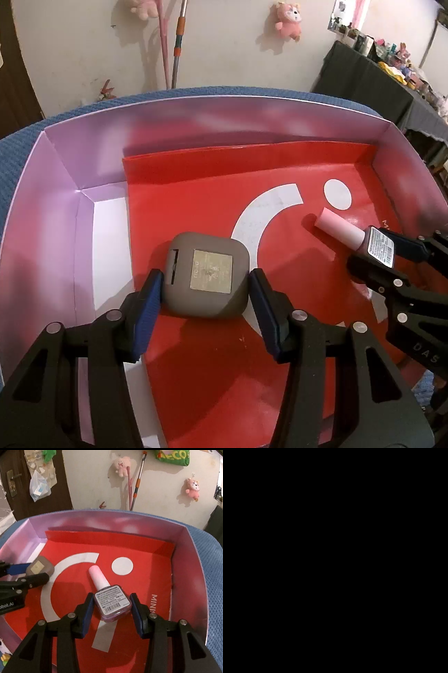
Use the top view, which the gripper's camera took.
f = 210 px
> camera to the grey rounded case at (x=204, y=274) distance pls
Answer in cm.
11 centimeters
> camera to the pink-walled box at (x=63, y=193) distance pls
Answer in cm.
12 centimeters
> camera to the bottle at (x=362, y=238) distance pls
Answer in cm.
14 centimeters
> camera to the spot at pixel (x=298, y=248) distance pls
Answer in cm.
15 centimeters
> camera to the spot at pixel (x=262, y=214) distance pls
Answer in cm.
16 centimeters
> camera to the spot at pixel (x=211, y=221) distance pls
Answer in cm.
15 centimeters
